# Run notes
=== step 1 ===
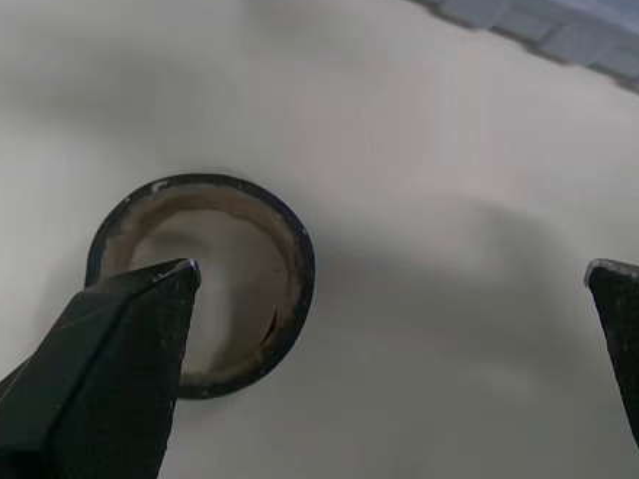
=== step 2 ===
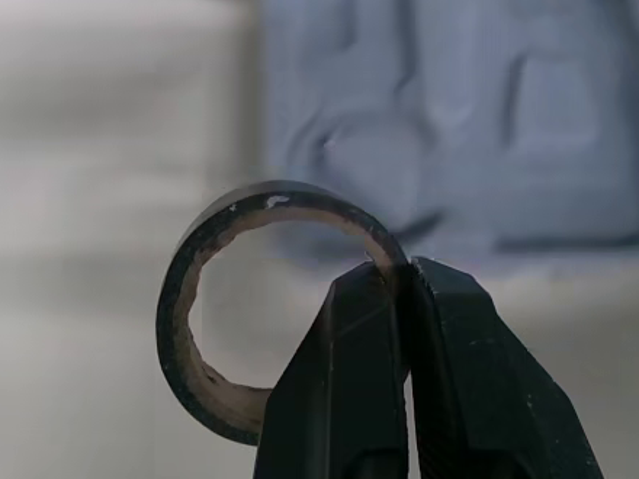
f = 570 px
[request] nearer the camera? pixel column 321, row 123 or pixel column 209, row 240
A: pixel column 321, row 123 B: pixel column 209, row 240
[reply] B
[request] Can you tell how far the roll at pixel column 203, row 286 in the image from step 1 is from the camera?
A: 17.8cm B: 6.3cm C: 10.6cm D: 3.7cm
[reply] C
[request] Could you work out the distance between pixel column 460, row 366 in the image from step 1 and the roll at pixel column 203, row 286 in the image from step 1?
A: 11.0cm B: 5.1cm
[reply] B
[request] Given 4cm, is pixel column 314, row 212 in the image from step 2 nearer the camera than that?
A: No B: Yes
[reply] A
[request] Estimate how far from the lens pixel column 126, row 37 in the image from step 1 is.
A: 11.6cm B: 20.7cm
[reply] A
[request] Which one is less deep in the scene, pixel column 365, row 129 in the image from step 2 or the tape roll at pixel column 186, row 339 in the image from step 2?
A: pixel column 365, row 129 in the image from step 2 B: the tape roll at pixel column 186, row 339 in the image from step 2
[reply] B
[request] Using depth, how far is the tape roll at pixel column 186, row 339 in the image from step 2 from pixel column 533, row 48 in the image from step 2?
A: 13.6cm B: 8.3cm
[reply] A
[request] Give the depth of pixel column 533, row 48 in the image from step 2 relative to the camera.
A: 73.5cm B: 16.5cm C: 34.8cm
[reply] B
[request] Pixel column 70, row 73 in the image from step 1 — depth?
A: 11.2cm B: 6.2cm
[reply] A
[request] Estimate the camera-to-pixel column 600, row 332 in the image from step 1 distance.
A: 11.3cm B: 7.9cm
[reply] A
